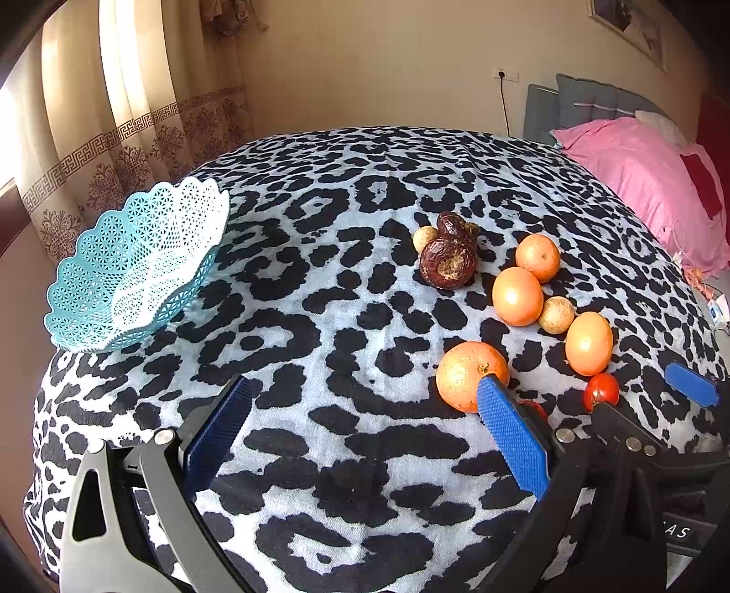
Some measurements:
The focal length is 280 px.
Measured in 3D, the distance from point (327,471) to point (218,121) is 58.2 inches.
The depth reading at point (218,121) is 40.6 inches.
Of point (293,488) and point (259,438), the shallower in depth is point (293,488).
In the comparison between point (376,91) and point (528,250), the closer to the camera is point (528,250).
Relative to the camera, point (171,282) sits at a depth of 8.5 inches.
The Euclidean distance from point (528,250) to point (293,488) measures 8.7 inches.
